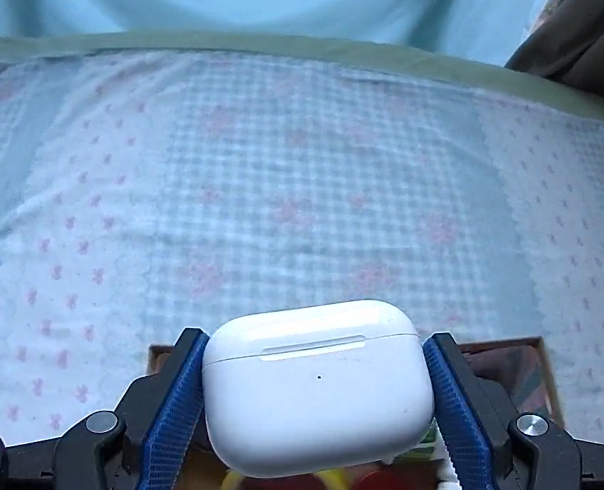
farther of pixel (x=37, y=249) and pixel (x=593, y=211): pixel (x=593, y=211)
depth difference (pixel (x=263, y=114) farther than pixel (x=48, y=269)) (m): 0.140
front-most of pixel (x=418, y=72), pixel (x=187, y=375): pixel (x=187, y=375)
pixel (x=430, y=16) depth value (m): 0.823
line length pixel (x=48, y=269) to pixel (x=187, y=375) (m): 0.387
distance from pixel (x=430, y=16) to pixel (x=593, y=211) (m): 0.554
